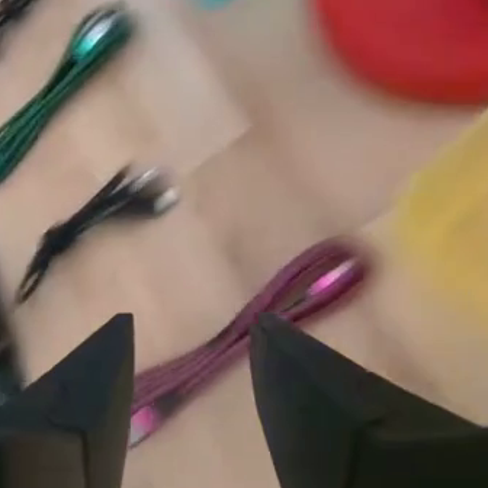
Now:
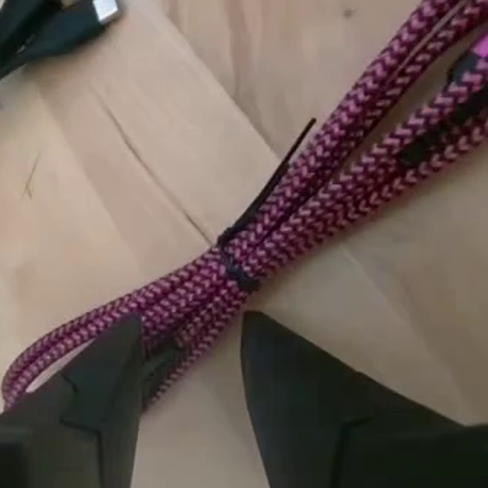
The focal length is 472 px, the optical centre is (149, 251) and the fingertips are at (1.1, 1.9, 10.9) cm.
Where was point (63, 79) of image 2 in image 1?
[135, 230]
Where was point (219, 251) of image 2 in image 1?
[213, 347]
